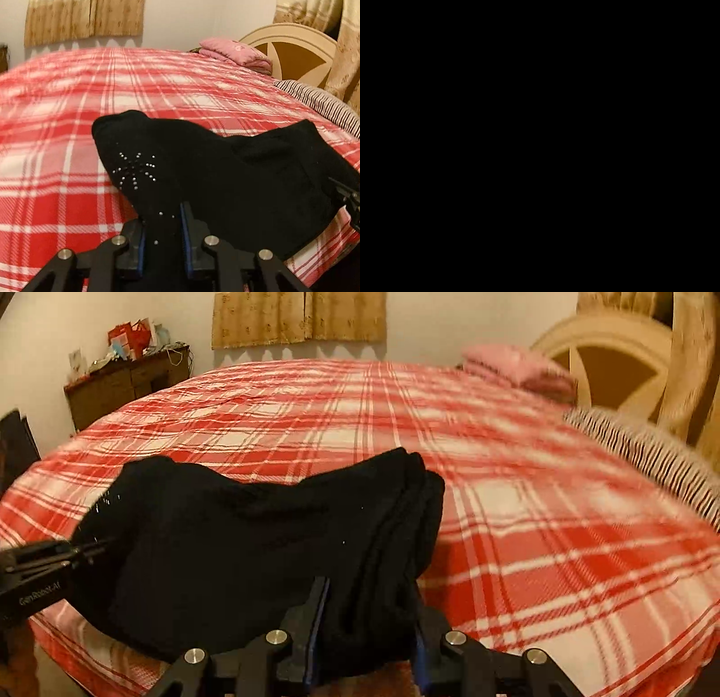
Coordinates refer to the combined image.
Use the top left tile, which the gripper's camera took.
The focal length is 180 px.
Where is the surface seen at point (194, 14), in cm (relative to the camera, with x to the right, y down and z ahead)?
(22.9, -173.6, 185.5)

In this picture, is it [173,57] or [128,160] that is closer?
[128,160]

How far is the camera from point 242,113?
36.3 cm

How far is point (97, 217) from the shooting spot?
0.440ft

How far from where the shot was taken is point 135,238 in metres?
0.075

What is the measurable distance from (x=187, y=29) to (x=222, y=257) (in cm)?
247.9

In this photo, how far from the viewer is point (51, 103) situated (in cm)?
26.8

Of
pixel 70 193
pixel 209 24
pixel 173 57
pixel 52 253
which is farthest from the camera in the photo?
pixel 209 24

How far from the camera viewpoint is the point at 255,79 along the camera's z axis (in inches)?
32.38

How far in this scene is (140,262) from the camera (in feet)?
0.202

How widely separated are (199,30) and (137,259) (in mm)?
2542

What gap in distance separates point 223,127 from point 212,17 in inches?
95.37

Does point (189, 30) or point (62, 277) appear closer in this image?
point (62, 277)

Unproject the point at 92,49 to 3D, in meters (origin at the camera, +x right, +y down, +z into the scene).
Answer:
(-0.575, -0.675, 0.983)

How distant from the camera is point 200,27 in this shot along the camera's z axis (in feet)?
6.534

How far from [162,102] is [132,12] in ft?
6.710

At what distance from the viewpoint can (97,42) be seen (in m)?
1.737

